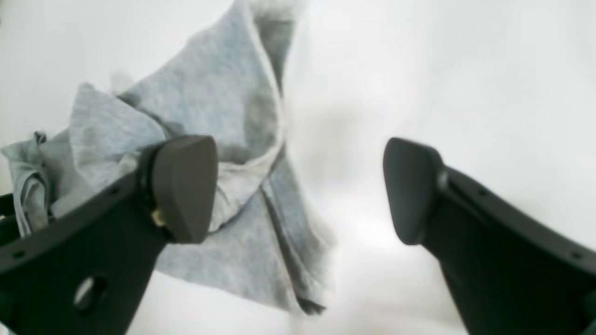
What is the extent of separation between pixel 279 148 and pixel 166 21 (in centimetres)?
14.7

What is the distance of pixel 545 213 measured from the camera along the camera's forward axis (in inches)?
4.20

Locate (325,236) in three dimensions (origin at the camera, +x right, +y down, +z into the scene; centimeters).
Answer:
(1.6, 4.1, 15.5)

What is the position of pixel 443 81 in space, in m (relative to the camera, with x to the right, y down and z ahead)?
(0.068, -0.041, 0.119)

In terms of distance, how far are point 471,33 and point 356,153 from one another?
0.075m

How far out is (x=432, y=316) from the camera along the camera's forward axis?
131 mm

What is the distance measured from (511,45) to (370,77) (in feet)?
0.195

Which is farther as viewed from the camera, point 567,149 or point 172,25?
point 172,25

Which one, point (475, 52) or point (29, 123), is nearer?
point (475, 52)

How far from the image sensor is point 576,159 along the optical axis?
101mm

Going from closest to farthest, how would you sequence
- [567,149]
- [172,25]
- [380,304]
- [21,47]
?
1. [567,149]
2. [380,304]
3. [172,25]
4. [21,47]

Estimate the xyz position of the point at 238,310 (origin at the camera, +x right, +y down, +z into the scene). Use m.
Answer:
(-0.046, 0.109, 0.195)

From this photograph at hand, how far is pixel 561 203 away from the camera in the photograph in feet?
0.341

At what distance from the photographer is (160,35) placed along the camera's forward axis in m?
0.207

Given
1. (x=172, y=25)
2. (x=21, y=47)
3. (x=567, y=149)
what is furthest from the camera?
(x=21, y=47)

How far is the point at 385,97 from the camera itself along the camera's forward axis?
132mm

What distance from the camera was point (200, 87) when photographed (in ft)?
0.617

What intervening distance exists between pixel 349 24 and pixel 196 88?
0.385 ft

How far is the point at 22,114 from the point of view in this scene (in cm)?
35.1

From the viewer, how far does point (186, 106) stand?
19.6 cm

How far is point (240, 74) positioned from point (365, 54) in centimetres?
8.1

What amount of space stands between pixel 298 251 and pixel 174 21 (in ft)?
0.646

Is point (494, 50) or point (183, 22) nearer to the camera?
point (494, 50)
